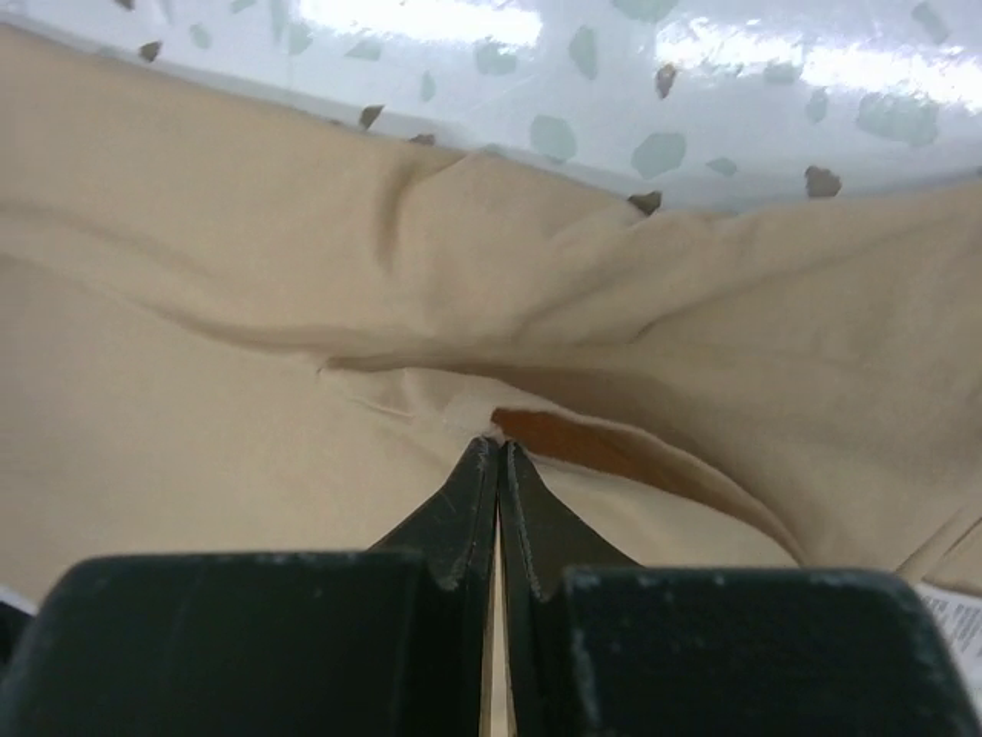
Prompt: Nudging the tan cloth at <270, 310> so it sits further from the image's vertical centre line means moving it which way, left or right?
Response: left

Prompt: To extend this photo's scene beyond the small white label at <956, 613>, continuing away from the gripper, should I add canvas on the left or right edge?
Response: right

